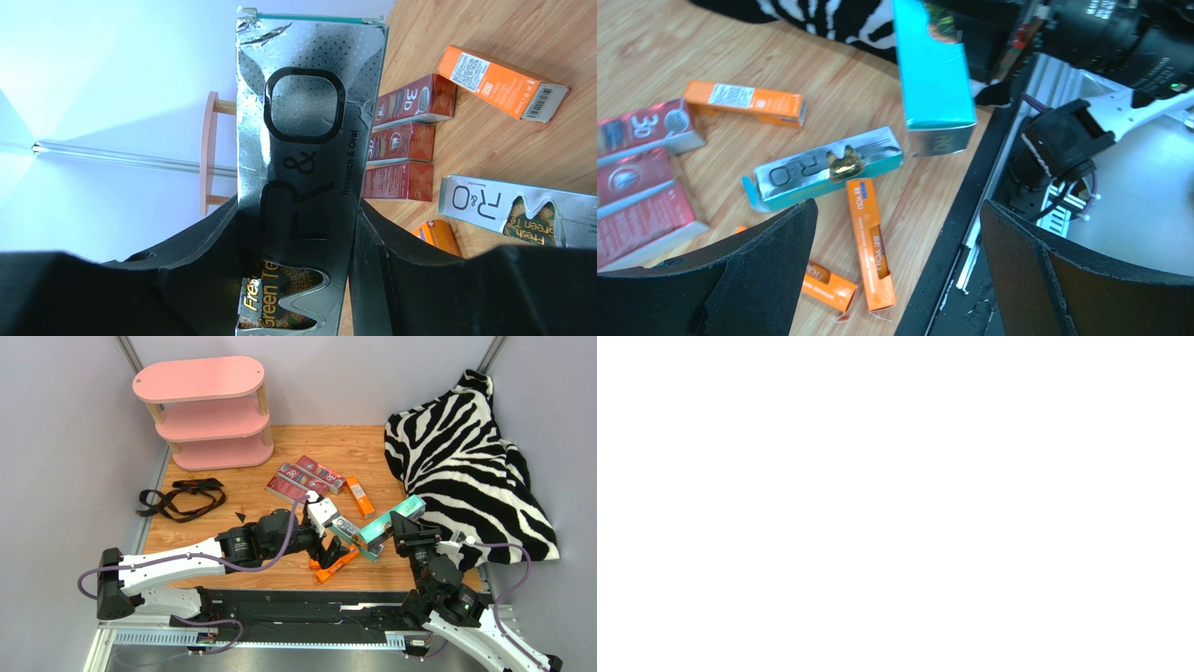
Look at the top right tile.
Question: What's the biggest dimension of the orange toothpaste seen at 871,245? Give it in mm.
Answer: About 157 mm.

